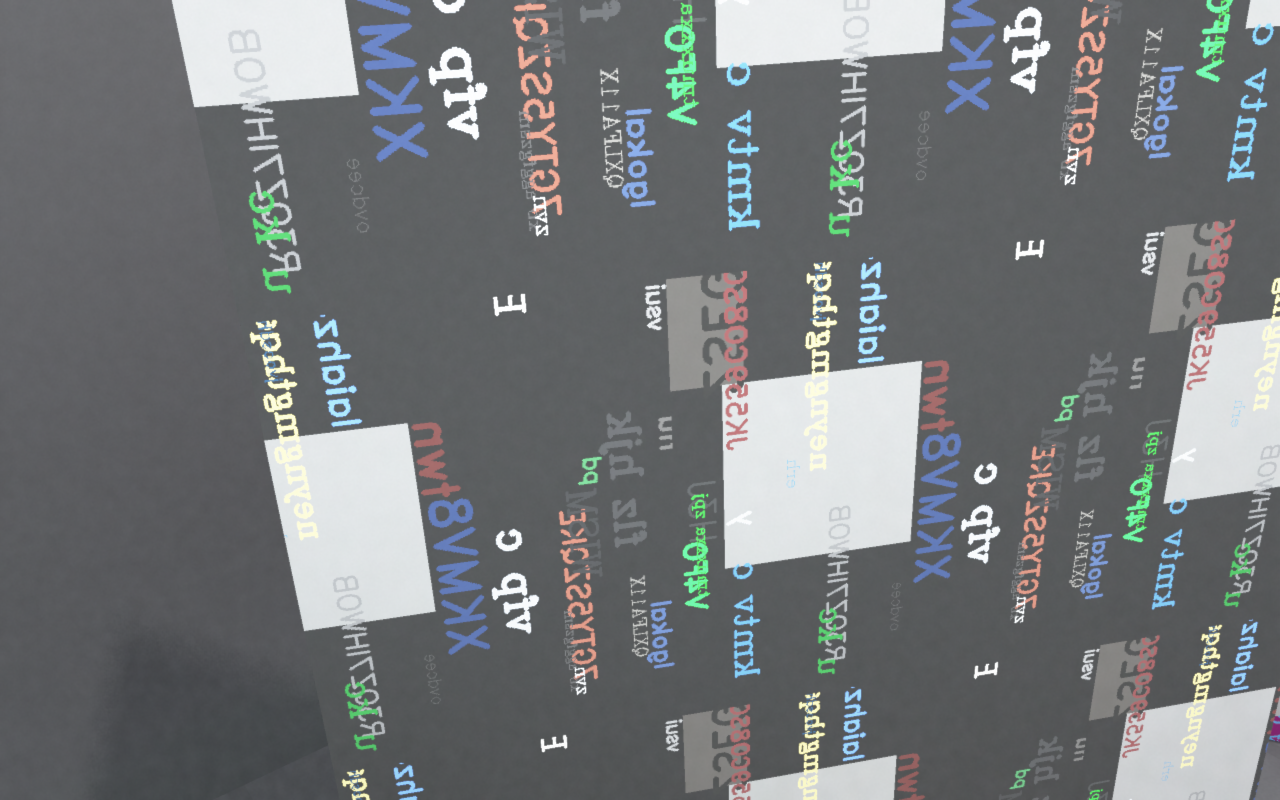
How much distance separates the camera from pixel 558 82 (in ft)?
0.49

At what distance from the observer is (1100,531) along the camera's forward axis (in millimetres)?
201

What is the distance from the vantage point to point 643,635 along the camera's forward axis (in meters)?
0.19

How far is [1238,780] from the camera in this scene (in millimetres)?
236

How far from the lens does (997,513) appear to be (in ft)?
0.64

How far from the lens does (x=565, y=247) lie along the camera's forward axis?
0.526 ft

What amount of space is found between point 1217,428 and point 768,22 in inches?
4.44

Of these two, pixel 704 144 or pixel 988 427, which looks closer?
pixel 704 144

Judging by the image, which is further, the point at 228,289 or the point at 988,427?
the point at 228,289

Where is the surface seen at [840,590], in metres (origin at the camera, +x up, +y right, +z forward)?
(-0.034, 0.036, 0.195)

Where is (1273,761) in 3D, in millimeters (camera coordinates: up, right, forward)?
(-103, 180, 310)

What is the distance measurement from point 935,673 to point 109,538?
26.5cm

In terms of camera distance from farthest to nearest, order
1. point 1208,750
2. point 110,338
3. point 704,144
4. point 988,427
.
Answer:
1. point 110,338
2. point 1208,750
3. point 988,427
4. point 704,144

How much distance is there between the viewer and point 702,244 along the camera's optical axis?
164 millimetres

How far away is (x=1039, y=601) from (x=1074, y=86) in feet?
0.31

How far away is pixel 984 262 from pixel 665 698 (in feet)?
0.31

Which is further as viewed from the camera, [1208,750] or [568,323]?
[1208,750]

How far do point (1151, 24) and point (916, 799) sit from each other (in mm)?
149

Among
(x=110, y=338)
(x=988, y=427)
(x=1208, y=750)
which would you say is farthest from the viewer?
(x=110, y=338)

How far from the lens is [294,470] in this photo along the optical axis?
0.17 meters

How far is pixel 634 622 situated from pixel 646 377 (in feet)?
0.15

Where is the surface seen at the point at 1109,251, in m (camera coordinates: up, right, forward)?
(0.024, 0.077, 0.178)

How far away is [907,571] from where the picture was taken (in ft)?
0.64
